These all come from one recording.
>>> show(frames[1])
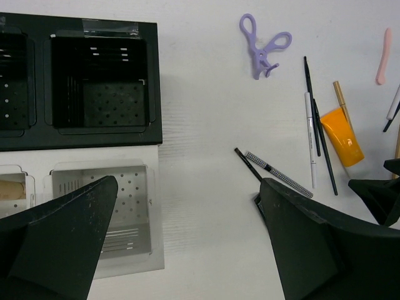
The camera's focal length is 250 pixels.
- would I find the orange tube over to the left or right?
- right
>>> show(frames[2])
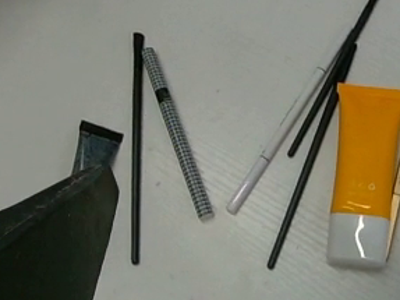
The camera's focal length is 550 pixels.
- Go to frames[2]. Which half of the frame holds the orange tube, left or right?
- right
